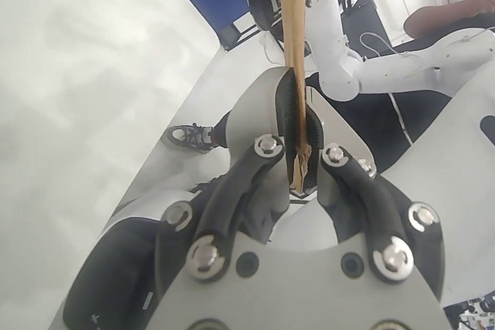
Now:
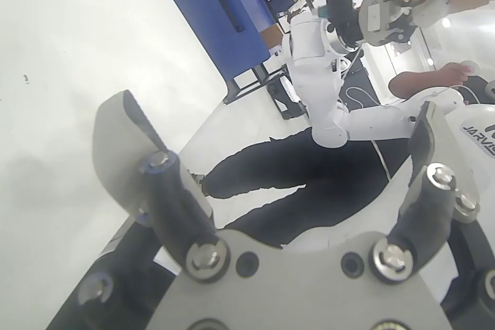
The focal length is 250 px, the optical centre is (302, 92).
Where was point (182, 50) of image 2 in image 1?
[156, 0]
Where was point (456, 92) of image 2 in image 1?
[494, 36]
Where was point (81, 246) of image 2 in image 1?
[52, 271]
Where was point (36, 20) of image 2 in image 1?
out of view
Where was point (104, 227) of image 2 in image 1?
[79, 242]
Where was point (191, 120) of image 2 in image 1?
[177, 87]
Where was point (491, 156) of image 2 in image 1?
out of view
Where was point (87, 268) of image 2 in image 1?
[65, 294]
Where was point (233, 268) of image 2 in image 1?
on the gripper
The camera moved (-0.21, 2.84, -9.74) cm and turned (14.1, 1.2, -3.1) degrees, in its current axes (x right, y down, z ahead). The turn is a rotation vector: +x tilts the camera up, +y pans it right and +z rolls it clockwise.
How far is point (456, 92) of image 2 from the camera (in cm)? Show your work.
Same point in image 1: (494, 36)
Lens distortion: too large to triangulate
Depth ≈ 58.0 cm
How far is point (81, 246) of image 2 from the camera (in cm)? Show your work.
Same point in image 1: (52, 271)
Lens distortion: too large to triangulate
Depth ≈ 25.2 cm
